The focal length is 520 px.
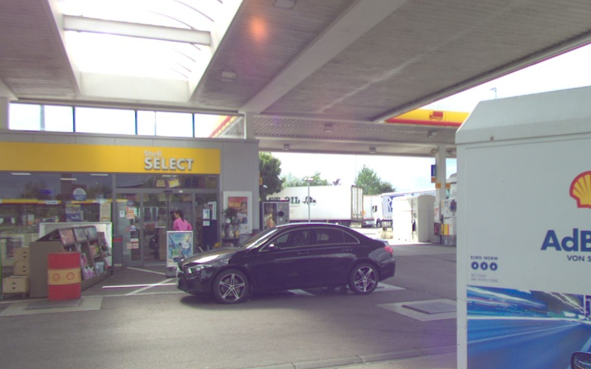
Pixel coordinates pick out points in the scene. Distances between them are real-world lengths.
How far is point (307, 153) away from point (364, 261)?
18.5 m

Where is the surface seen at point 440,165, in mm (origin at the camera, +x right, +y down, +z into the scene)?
(7327, -925, 25697)

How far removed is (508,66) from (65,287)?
9183 millimetres

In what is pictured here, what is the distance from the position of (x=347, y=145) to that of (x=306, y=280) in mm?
17316

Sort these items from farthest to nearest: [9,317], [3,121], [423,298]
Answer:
[3,121], [423,298], [9,317]

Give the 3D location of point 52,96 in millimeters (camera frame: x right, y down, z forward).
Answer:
(-7043, -2479, 15598)

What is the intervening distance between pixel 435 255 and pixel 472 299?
9866mm

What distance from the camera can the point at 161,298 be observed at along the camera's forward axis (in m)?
10.4

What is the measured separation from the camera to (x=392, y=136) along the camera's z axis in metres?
23.5

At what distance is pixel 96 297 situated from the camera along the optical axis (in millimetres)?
10468

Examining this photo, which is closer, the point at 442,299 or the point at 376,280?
the point at 442,299

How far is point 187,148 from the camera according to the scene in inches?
664

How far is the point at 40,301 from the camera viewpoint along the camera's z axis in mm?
10249

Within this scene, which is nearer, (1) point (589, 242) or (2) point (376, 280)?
(1) point (589, 242)

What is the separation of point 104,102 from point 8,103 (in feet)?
8.44

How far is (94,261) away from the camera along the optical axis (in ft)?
43.5

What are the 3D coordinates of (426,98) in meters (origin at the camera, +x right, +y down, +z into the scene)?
(4.09, -2.58, 15.93)

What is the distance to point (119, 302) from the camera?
997 centimetres

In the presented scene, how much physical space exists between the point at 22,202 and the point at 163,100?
34.8 ft

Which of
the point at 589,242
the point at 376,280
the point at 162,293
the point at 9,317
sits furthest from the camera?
the point at 162,293

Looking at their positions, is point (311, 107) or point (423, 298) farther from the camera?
point (311, 107)

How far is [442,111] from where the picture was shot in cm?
2033

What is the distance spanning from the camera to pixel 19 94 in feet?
50.2
